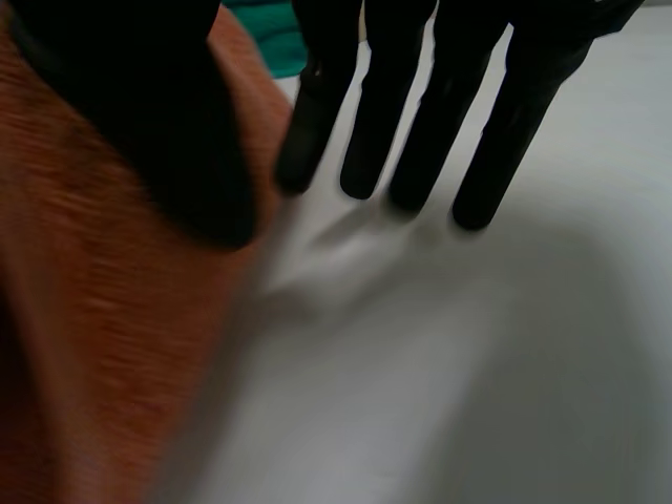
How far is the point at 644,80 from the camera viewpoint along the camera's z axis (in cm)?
26.2

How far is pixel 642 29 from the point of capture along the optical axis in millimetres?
373

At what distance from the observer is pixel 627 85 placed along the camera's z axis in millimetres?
257
